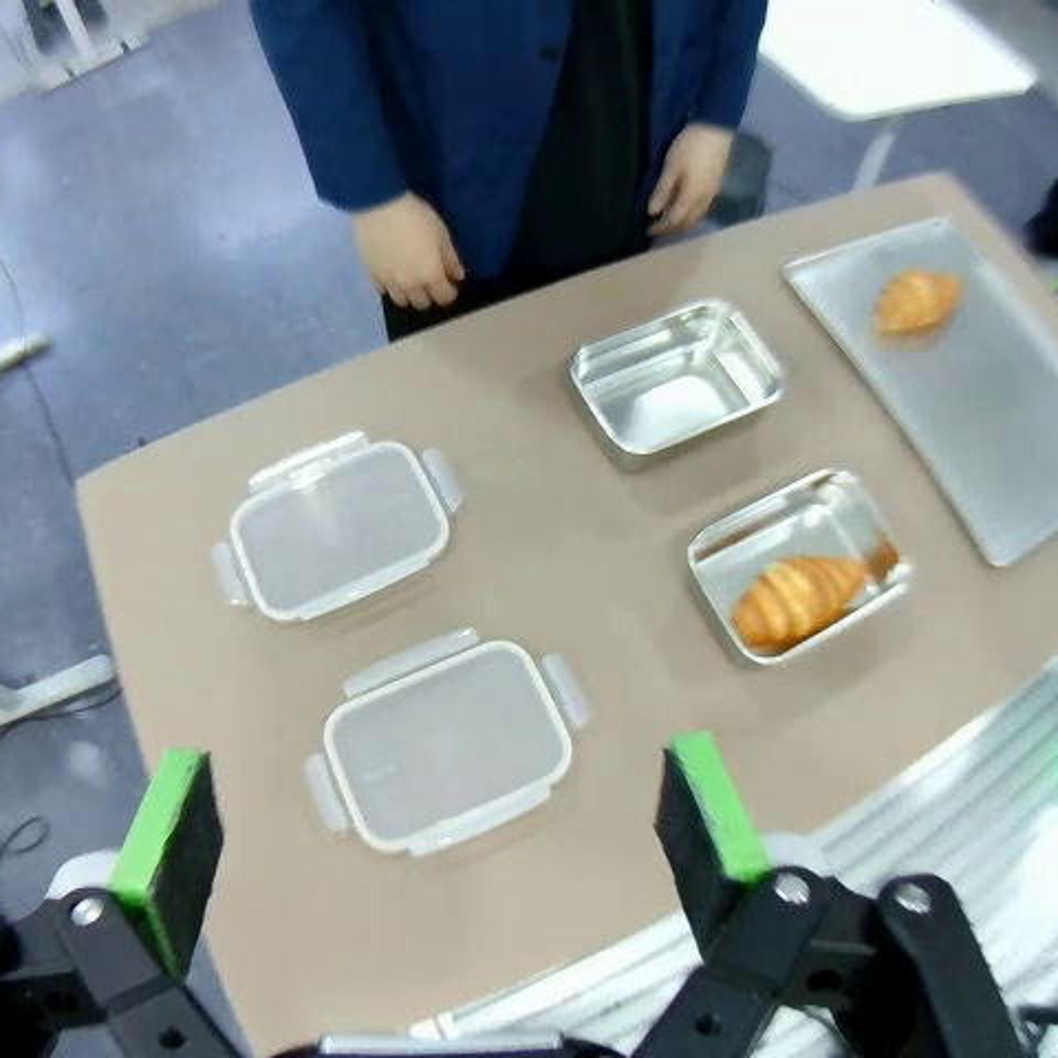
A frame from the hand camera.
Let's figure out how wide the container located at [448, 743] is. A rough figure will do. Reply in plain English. Around 165 mm, I'd say.
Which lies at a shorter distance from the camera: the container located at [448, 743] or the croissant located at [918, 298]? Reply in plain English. Looks like the container.
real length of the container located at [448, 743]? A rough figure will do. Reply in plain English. I'd put the container located at [448, 743] at 239 mm.
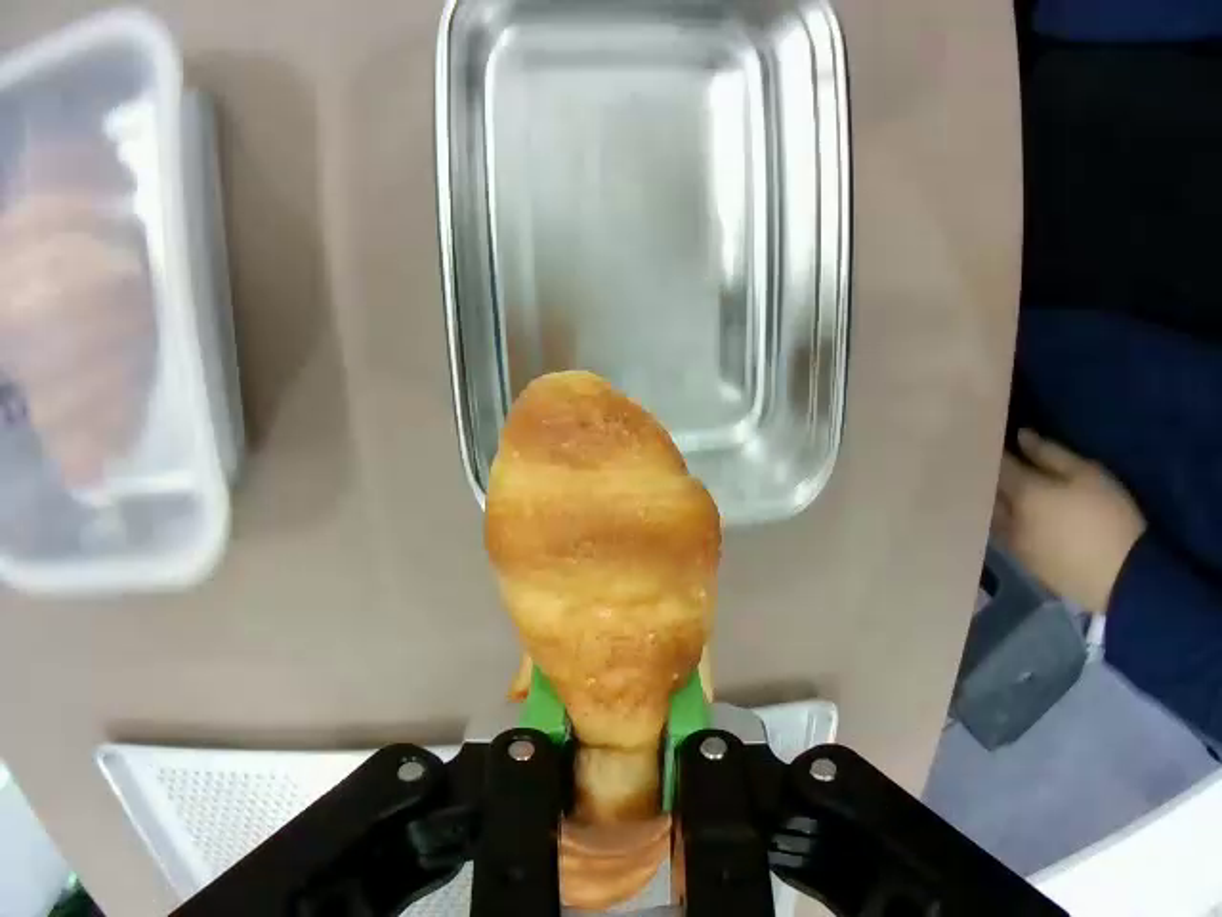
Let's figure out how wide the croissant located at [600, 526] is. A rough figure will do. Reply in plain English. Around 37 mm, I'd say.
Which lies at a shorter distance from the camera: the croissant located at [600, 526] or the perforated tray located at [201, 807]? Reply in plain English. Looks like the croissant.
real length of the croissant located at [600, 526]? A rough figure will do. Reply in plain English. I'd put the croissant located at [600, 526] at 63 mm.
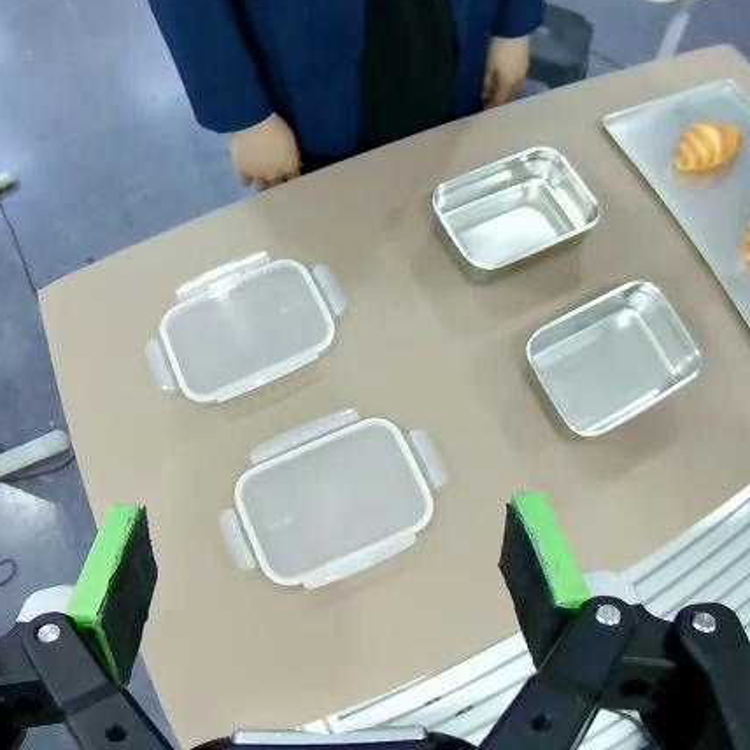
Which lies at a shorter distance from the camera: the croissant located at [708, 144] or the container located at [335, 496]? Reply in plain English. Looks like the container.
